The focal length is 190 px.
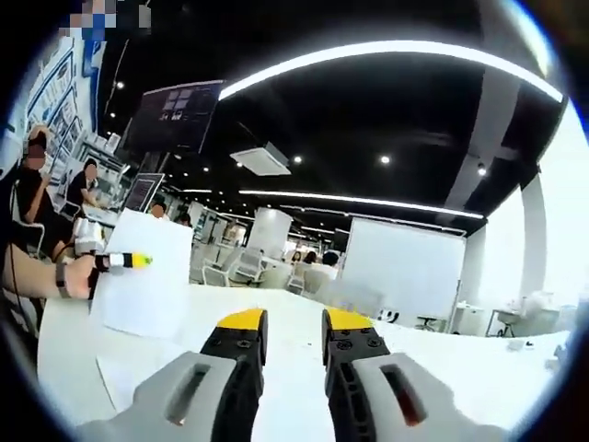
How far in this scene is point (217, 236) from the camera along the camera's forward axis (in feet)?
17.098

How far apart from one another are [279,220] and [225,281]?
10.620 feet

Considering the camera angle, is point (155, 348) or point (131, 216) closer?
point (155, 348)

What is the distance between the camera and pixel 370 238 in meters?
1.274

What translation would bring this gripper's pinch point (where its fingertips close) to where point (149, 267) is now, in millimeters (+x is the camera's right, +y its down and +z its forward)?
(-303, 32, 174)

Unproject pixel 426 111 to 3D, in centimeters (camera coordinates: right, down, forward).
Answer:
(160.6, -136.8, 165.6)

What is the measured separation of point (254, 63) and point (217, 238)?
453.8 cm

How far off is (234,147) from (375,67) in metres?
3.087

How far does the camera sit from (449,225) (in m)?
3.967

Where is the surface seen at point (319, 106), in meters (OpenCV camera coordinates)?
(0.335, -1.582, 2.246)

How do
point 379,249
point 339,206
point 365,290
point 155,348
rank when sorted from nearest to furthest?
point 155,348, point 365,290, point 379,249, point 339,206

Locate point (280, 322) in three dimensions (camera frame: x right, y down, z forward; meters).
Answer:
(-0.048, 0.327, 0.581)

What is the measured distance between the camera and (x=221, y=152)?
3952mm

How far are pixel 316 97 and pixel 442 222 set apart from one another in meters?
4.382

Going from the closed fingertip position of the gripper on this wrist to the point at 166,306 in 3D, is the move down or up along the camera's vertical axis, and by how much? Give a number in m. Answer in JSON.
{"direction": "down", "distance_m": 0.112}

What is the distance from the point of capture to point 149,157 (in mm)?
1123

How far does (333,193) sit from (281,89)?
116.04 inches

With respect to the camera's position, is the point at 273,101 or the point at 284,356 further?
the point at 273,101

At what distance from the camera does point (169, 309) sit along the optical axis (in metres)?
0.311

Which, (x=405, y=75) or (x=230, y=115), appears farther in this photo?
(x=230, y=115)

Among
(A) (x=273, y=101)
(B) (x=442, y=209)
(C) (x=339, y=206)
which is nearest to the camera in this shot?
(A) (x=273, y=101)

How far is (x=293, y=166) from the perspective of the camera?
12.956 feet

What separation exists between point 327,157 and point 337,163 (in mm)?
229

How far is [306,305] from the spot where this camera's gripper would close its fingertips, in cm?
88.1

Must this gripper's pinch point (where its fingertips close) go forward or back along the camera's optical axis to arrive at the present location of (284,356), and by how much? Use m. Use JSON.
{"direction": "forward", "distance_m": 0.230}

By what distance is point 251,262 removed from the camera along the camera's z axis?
11.506 feet

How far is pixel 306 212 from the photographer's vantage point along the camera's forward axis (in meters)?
5.317
